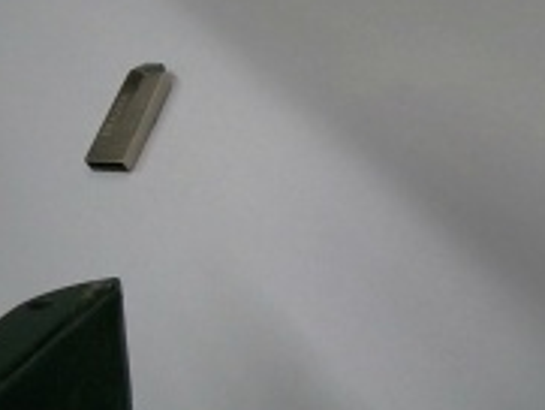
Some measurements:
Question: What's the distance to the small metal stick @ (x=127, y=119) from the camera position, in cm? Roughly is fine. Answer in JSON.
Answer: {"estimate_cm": 19}

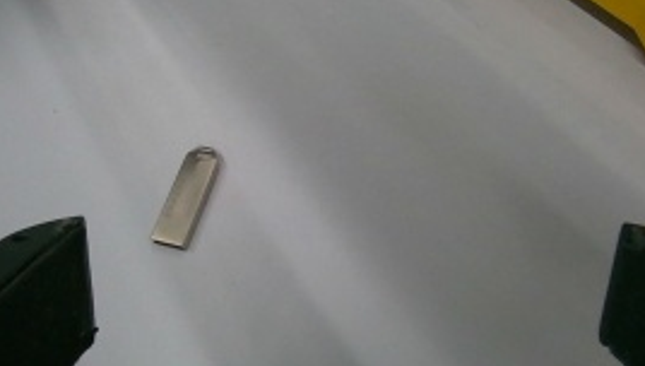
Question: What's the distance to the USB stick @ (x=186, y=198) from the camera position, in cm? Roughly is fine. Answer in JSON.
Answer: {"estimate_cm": 18}

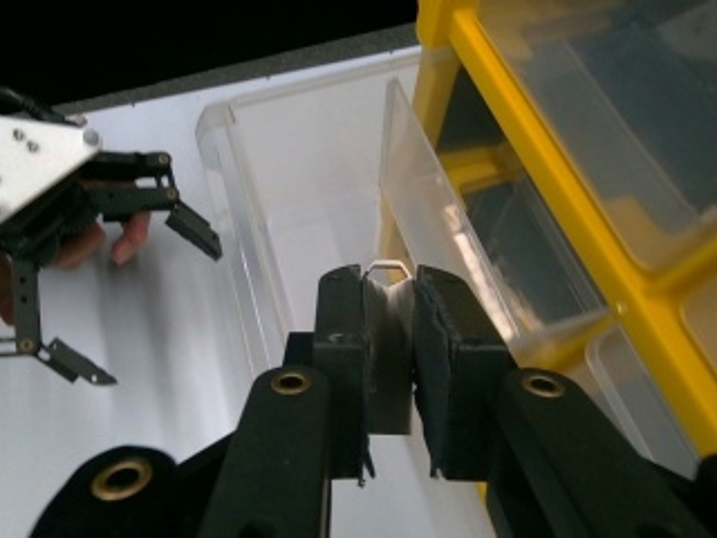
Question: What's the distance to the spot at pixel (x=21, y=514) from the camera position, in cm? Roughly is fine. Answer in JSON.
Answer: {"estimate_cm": 29}

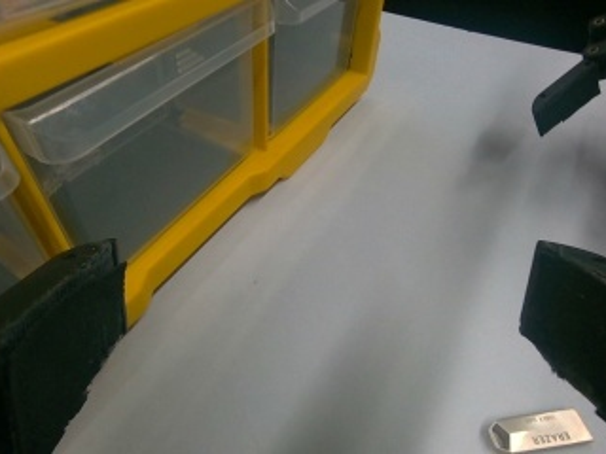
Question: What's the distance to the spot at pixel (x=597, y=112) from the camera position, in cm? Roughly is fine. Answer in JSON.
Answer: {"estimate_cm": 34}

